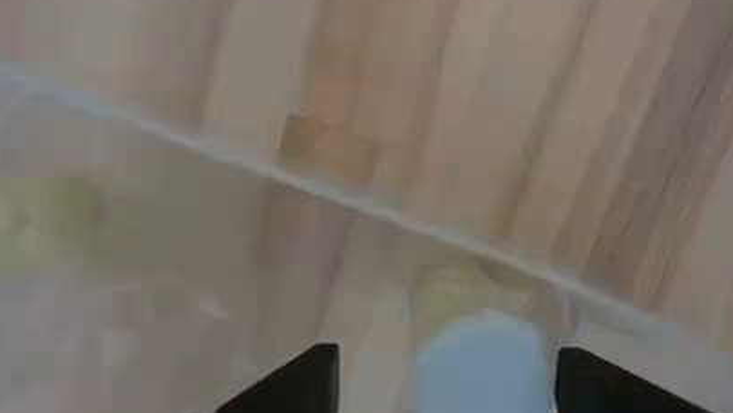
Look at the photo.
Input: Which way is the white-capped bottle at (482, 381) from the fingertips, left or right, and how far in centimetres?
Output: Roughly 0.4 centimeters to the right.
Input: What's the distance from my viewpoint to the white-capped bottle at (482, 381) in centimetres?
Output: I'd estimate 10.5 centimeters.
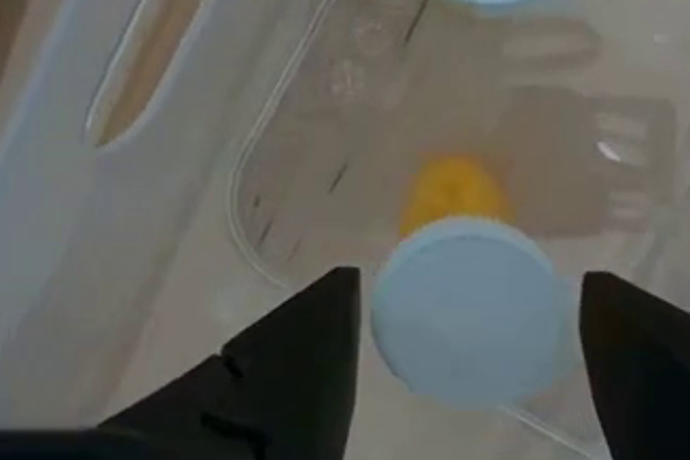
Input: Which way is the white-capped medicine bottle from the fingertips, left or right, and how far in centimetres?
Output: Roughly 0.4 centimeters to the left.
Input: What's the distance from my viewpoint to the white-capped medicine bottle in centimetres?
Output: I'd estimate 8.8 centimeters.
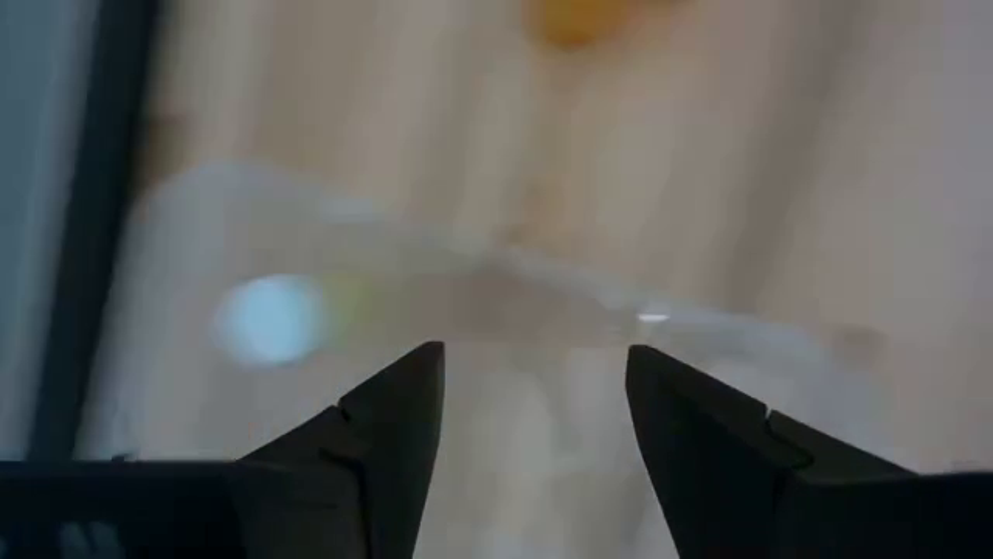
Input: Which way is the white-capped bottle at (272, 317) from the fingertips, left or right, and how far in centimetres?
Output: Roughly 10.7 centimeters to the left.
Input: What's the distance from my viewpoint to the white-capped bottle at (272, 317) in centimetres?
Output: I'd estimate 21.2 centimeters.
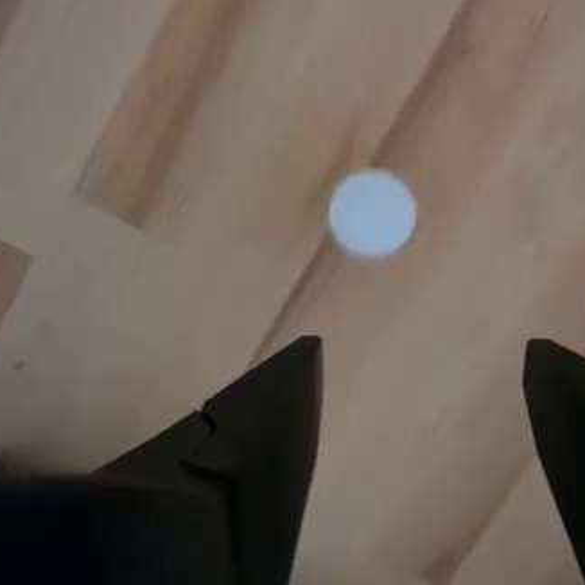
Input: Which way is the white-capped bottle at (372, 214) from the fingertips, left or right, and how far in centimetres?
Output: Roughly 1.3 centimeters to the left.
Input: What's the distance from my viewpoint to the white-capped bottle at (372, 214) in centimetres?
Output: I'd estimate 18.3 centimeters.
